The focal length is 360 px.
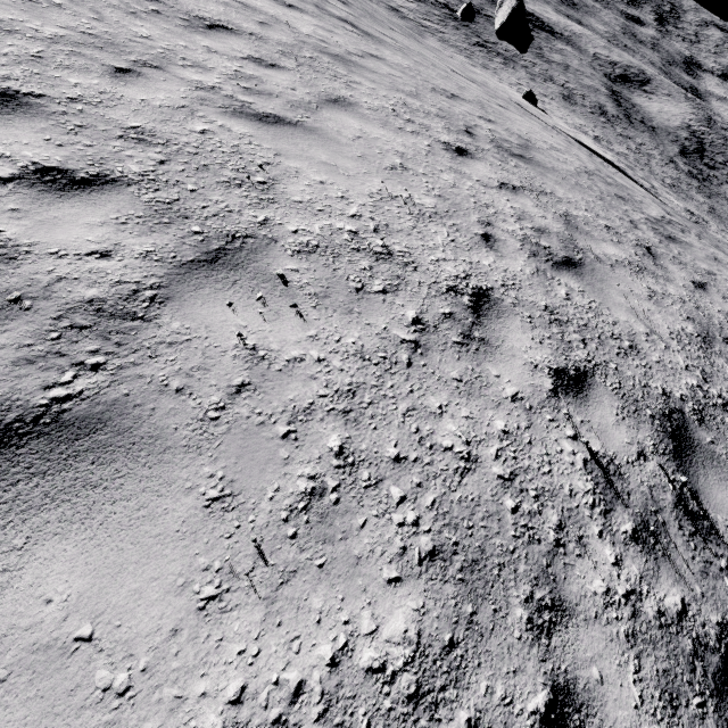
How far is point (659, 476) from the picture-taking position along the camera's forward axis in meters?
2.84

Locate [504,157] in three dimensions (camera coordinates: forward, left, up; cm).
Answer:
(700, -270, 397)

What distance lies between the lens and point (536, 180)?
6.91 m

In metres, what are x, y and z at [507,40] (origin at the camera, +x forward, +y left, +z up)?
(19.61, -7.75, 17.43)

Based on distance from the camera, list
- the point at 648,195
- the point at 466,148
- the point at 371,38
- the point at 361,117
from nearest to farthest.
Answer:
the point at 361,117, the point at 466,148, the point at 371,38, the point at 648,195

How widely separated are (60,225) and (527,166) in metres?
7.84

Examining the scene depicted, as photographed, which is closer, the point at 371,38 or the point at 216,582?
the point at 216,582

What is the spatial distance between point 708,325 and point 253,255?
259 inches

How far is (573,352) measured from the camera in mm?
3455

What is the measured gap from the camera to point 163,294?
7.11 feet

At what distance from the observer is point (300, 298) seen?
99.3 inches

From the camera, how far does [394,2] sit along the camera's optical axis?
3525 centimetres

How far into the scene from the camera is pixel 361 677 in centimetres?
143

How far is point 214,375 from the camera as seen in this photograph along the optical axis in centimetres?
195

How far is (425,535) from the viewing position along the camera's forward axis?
186 cm

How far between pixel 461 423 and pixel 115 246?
2.46 metres

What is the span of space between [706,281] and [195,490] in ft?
31.1

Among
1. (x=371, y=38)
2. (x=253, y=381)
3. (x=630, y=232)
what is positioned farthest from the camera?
(x=371, y=38)

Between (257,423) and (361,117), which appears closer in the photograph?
(257,423)

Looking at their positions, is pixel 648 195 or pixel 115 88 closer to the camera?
pixel 115 88

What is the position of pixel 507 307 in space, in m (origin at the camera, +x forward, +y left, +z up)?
(3.48, -1.38, 0.54)

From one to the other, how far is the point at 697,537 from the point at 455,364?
2.09 m

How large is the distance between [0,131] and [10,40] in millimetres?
1556
